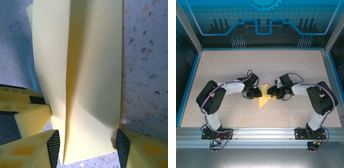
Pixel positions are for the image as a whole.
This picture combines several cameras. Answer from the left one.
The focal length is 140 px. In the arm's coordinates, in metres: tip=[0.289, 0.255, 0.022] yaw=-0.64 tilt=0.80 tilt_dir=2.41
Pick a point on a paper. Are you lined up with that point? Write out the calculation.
Paper: pixel (89, 87)
Spot straight below the gripper: (101, 127)
Offset right in the image ≈ -0.011 m
Offset up in the image ≈ 0.029 m
Image right, in the arm's axes = (cos(yaw), sin(yaw)) = (cos(-0.64), sin(-0.64)) = (0.802, -0.597)
Image up, in the arm's axes = (-sin(yaw), cos(yaw)) = (0.597, 0.802)
Move = offset right * image right + offset up * image up = -0.011 * (0.802, -0.597) + 0.029 * (0.597, 0.802) = (0.008, 0.030) m
New position = tip + move = (0.289, 0.255) + (0.008, 0.030) = (0.297, 0.285) m
Distance to move = sqrt(0.008^2 + 0.030^2) = 0.031 m
Lined up (within 0.02 m)? 0.031 >= 0.02, so no
